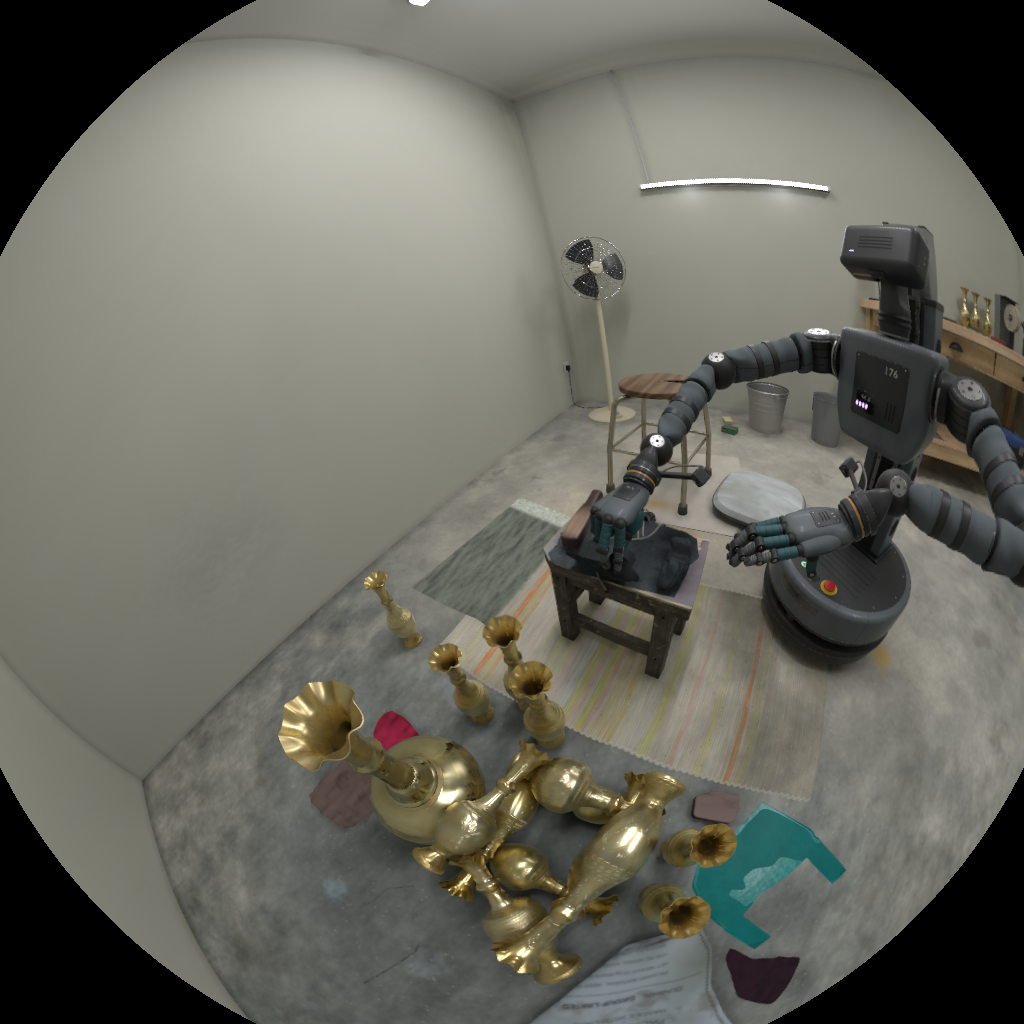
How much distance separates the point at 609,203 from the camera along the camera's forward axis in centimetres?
155.2

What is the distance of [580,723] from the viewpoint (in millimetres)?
671

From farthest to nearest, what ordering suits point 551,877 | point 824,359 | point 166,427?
point 166,427 → point 824,359 → point 551,877

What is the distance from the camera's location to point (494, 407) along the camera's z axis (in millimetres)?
1836

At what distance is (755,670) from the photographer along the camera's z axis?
0.639 m

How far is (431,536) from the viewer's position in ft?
4.719

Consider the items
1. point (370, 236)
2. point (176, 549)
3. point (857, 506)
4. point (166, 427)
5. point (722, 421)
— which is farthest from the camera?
point (722, 421)

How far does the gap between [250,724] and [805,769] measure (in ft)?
4.980

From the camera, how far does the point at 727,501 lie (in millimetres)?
1116

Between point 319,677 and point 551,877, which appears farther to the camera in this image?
point 319,677

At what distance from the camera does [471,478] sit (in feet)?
5.876

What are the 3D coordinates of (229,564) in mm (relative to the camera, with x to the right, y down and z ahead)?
(-932, 173, 862)

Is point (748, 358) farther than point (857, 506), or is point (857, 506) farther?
point (748, 358)

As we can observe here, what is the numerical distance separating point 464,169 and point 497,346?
3.666 ft

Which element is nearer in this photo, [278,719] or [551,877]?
[551,877]

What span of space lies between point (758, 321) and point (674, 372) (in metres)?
0.709

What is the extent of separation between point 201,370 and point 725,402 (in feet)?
8.925

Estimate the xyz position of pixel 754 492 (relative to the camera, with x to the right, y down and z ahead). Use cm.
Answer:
(93.6, -7.5, 110.3)

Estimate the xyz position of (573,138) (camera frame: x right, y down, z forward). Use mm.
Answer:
(415, -2521, 1309)

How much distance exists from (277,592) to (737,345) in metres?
2.730

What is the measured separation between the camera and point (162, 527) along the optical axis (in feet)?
2.145

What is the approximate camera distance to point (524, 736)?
675 mm

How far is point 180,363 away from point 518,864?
1454 mm
